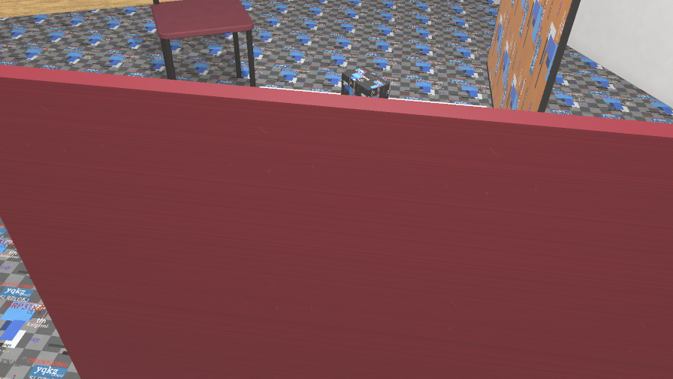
Prompt: 70 cm: is the surface at (331,319) farther than that from the camera?
Response: No.

Prompt: how far away is the surface at (517,103) from the camera in this shot
I need it in centimeters.
Response: 94.8 cm.

Prompt: Let me know the depth of the surface at (453,269). I need it in centimeters.
Response: 48.0 cm.

